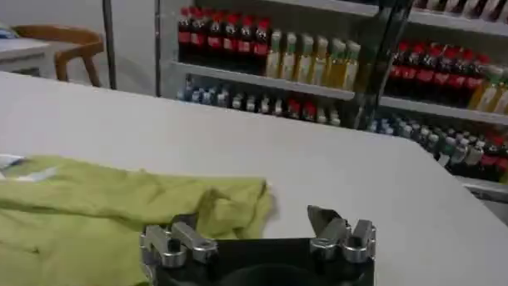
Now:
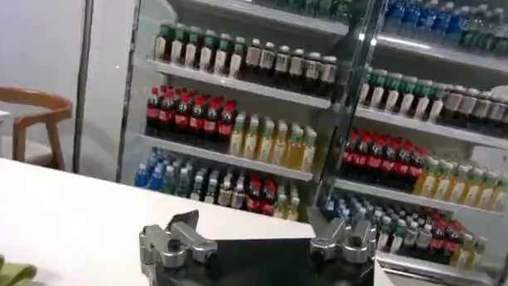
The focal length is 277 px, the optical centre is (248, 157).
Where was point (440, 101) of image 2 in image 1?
out of view
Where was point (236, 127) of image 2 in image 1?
[273, 46]
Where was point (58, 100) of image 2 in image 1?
[89, 33]
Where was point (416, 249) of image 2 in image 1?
[465, 167]
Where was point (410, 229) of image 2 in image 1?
[460, 147]
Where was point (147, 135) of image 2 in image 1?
[181, 61]
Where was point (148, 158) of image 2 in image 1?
[184, 87]
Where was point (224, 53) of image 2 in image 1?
out of view
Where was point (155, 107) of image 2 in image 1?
[186, 30]
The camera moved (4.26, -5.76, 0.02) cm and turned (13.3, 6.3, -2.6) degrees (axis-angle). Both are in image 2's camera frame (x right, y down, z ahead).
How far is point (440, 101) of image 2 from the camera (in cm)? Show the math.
In image 1: out of view, so can't triangulate
Estimated depth ≈ 130.9 cm
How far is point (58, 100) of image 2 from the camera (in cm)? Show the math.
In image 1: (89, 33)
Lens distortion: small
Without the rotation = (89, 33) rotated by (-13.3, -6.3, 2.6) degrees = (65, 91)
Disparity in y = 91 - 100 = -9 px, too small to triangulate
Estimated depth ≈ 166.5 cm
